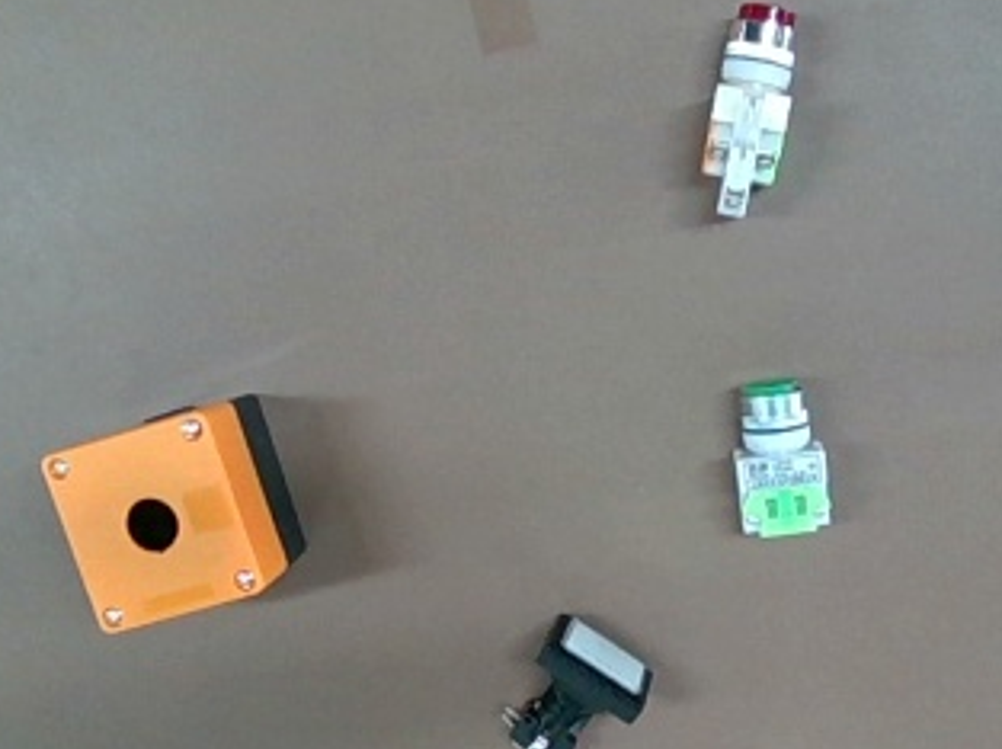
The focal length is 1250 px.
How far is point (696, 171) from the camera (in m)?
0.524
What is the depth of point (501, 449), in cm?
54.7
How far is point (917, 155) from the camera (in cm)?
52.1
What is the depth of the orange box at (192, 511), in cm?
50.1
